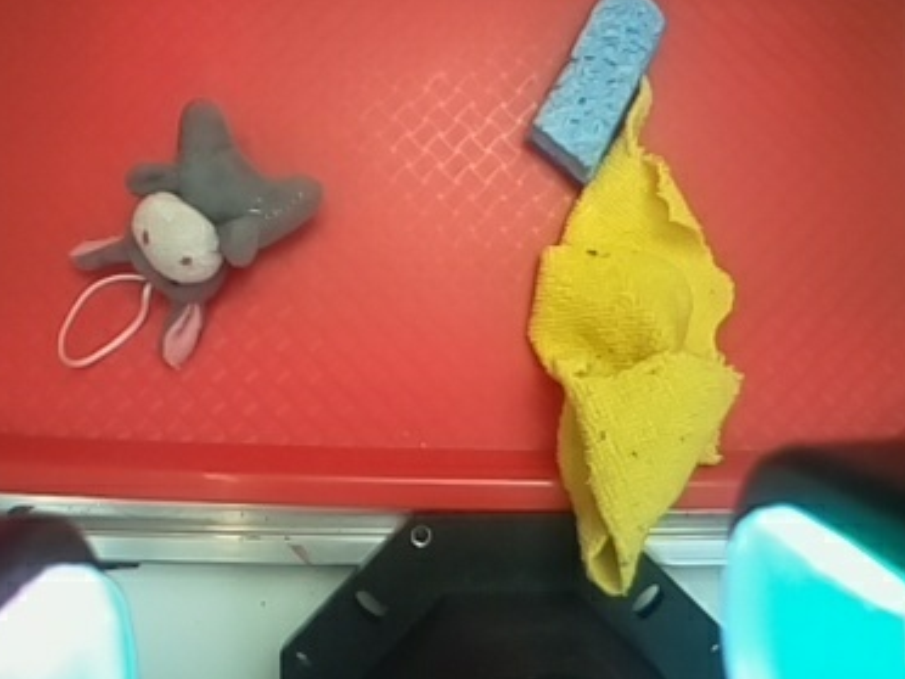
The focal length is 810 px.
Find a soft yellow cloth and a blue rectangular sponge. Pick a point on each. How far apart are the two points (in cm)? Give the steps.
Soft yellow cloth: at (633, 339), depth ≈ 27.8 cm
Blue rectangular sponge: at (599, 79), depth ≈ 28.9 cm
Difference in the image plane ≈ 9.3 cm
Depth difference = 28.9 − 27.8 = 1.1 cm
Total distance = √(difference in the image plane² + depth difference²) = √(9.3² + 1.1²) = 9.4 cm
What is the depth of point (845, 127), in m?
0.310
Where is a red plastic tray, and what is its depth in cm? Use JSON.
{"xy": [426, 453], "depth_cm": 29.1}
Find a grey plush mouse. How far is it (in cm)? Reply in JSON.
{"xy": [195, 220], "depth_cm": 27.7}
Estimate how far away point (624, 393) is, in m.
0.257
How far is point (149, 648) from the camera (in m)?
0.288
